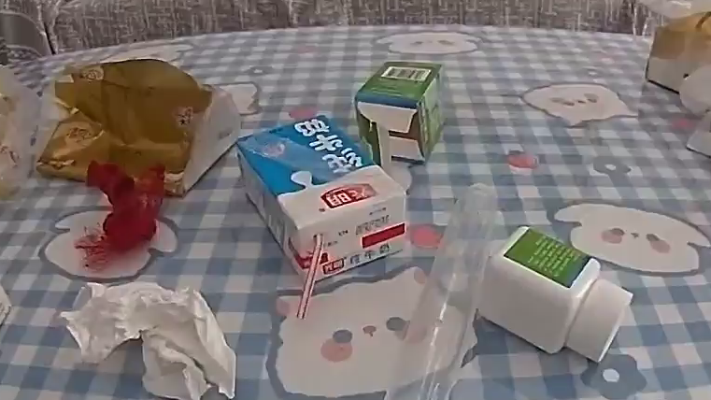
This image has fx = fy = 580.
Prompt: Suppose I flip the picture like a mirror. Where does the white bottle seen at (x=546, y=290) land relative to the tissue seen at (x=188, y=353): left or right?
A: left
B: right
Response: A

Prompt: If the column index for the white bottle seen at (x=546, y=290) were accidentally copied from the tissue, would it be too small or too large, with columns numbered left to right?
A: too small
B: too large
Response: A

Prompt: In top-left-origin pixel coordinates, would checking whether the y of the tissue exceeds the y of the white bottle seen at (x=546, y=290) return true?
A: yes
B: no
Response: A

